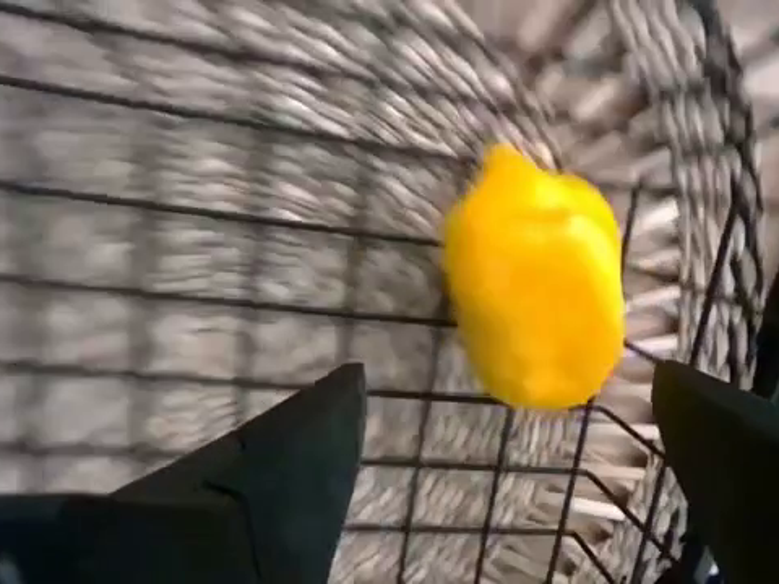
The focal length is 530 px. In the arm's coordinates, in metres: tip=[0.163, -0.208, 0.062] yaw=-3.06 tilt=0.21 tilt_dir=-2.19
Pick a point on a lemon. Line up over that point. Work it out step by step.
Lemon: at (537, 299)
Spot straight below the gripper: (497, 348)
Offset right in the image: about 0.009 m
Offset up in the image: about 0.013 m
Image right, in the arm's axes = (cos(yaw), sin(yaw)) = (cos(-3.06), sin(-3.06)) = (-0.997, -0.082)
Image up, in the arm's axes = (-sin(yaw), cos(yaw)) = (0.082, -0.997)
Move = offset right * image right + offset up * image up = 0.009 * (-0.997, -0.082) + 0.013 * (0.082, -0.997) = (-0.008, -0.014) m
New position = tip + move = (0.163, -0.208) + (-0.008, -0.014) = (0.155, -0.222) m
Distance to move = sqrt((-0.008)^2 + (-0.014)^2) = 0.016 m
Lined up before moving (within 0.02 m)? 0.016 < 0.02, so yes
